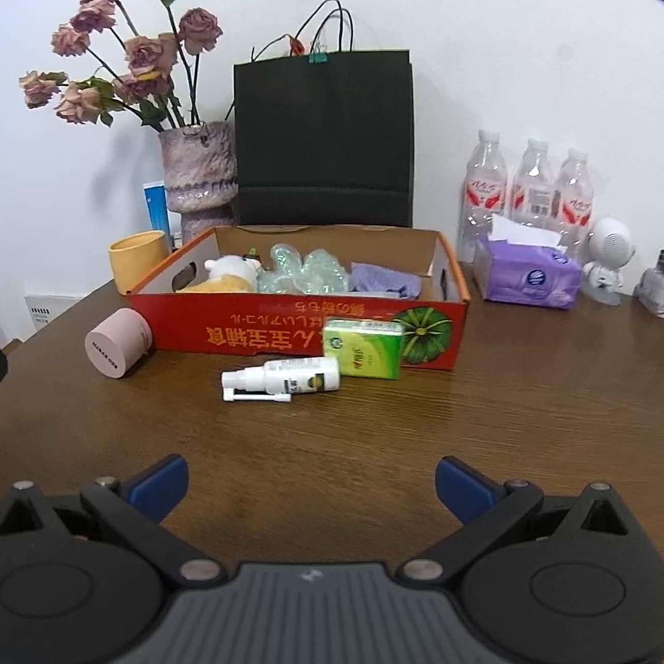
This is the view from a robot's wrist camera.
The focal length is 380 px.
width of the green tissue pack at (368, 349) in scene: 6.6 cm
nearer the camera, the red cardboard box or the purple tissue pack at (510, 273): The red cardboard box
